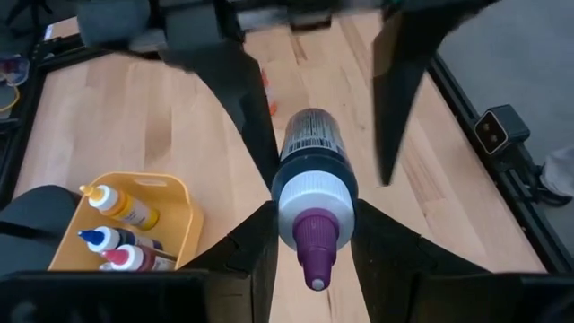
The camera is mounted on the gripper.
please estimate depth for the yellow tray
389mm
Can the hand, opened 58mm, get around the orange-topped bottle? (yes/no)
yes
